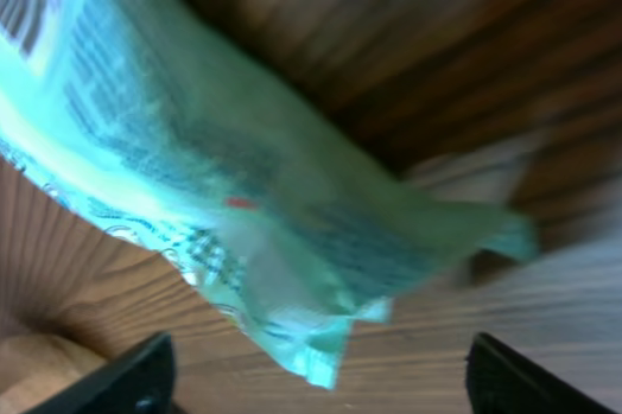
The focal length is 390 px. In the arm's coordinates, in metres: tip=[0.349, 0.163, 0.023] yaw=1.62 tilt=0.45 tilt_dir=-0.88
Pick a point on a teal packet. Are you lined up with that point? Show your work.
Teal packet: pixel (141, 120)
Going straight down, the gripper lands at: (357, 263)
Gap right in the image ~ -0.037 m
Gap up in the image ~ 0.054 m
Image right, in the arm's axes = (cos(yaw), sin(yaw)) = (cos(1.62), sin(1.62)) = (-0.049, 0.999)
Image up, in the arm's axes = (-sin(yaw), cos(yaw)) = (-0.999, -0.049)
Move = gap right * image right + gap up * image up = -0.037 * (-0.049, 0.999) + 0.054 * (-0.999, -0.049) = (-0.052, -0.040) m
New position = tip + move = (0.349, 0.163) + (-0.052, -0.040) = (0.297, 0.123) m
Distance to move = sqrt((-0.052)**2 + (-0.040)**2) = 0.066 m
Lined up (within 0.02 m)? 0.066 >= 0.02, so no
